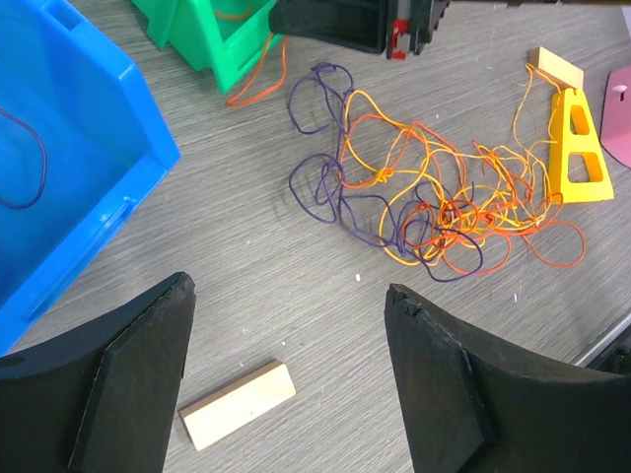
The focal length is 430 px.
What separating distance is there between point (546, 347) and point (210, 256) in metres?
0.361

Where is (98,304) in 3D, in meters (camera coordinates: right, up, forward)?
(-0.134, -0.042, 0.256)

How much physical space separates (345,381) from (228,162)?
190 millimetres

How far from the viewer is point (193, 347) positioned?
0.281 m

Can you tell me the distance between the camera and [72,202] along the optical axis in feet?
0.823

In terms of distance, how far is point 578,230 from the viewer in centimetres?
48.6

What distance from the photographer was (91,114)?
0.726ft

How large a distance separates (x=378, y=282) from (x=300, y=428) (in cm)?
12.8

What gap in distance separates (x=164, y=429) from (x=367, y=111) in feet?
1.005

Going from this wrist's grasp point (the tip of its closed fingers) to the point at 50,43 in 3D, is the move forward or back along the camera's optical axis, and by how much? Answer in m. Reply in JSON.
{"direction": "forward", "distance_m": 0.026}

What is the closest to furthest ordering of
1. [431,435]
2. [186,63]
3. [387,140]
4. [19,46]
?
[431,435] → [19,46] → [186,63] → [387,140]

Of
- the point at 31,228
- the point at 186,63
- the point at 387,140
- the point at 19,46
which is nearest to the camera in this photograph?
the point at 19,46

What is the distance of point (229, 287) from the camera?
296 mm

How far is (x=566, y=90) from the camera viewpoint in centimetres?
47.1

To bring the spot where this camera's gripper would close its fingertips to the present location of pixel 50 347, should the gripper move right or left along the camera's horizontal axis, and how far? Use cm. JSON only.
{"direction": "left", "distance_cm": 4.3}

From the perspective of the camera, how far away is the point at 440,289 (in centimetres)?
38.6

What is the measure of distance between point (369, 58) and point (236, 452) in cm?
32.9

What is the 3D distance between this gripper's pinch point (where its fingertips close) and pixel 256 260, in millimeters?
161

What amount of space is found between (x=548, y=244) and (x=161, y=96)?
0.407 m

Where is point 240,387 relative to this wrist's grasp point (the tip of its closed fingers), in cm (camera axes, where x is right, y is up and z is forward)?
(-4.0, -8.2, 13.1)

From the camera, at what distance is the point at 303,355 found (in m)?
0.318

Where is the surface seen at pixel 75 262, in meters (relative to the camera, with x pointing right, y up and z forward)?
(-0.118, -0.013, 0.204)

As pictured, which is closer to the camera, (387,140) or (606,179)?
(387,140)

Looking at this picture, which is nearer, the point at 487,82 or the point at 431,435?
the point at 431,435

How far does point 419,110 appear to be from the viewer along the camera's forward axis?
0.391 meters

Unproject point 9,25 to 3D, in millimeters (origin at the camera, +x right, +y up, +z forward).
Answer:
(-138, 95, 184)
